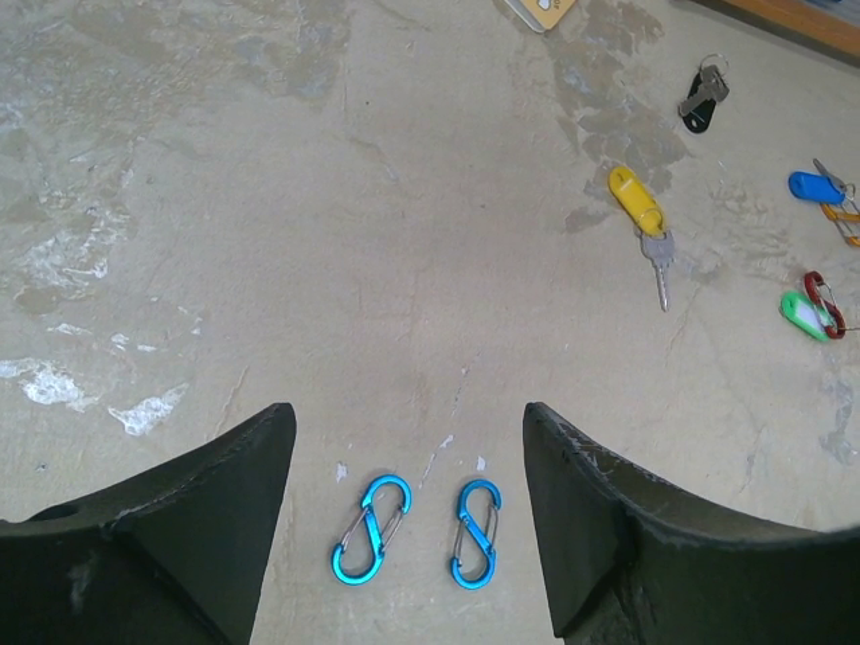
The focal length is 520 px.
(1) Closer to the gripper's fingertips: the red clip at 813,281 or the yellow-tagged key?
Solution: the yellow-tagged key
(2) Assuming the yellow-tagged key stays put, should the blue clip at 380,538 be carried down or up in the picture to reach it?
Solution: up
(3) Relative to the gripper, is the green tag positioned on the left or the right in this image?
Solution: right
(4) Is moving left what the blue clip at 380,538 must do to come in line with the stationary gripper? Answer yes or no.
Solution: no
